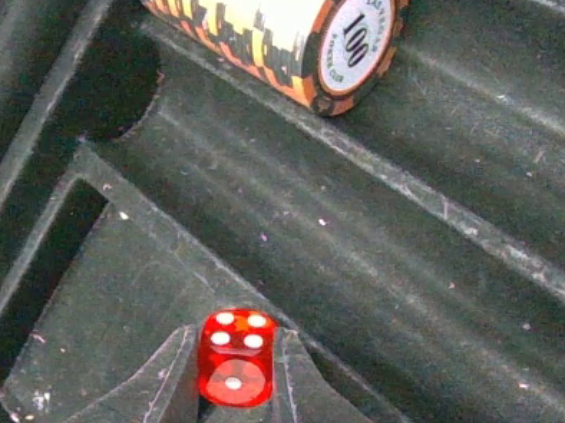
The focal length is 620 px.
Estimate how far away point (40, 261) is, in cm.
20.9
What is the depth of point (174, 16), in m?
0.170
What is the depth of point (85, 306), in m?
0.213
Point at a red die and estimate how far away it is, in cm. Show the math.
Pixel: (237, 329)
Edges: (232, 405), (238, 309)
Size in pixels = √((238 − 232)² + (405 − 309)²) = 96 px
True size ≈ 2.3 cm
Distance from the camera = focal length × true size ÷ size in pixels = 620 × 2.3 ÷ 96 = 14.9 cm
